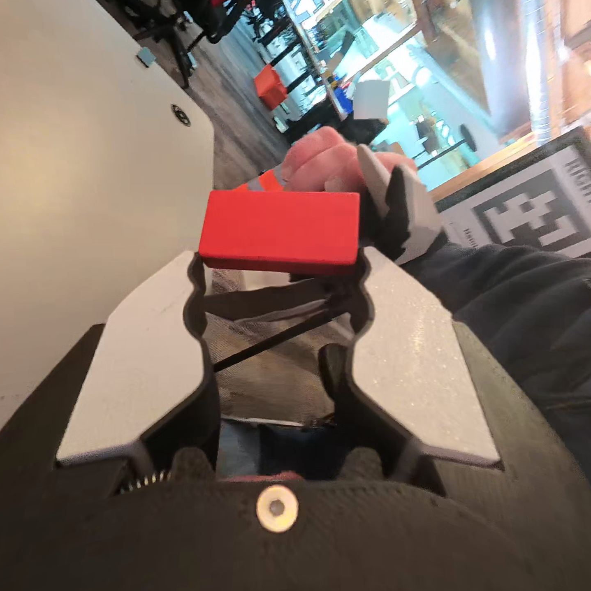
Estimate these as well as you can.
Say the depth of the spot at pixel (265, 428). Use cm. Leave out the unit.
38.6
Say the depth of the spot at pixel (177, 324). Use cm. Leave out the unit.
8.7
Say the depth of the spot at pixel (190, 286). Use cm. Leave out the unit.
10.1
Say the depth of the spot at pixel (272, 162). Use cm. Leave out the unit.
316.5
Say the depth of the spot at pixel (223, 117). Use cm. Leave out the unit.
258.5
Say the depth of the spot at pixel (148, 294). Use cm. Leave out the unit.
9.8
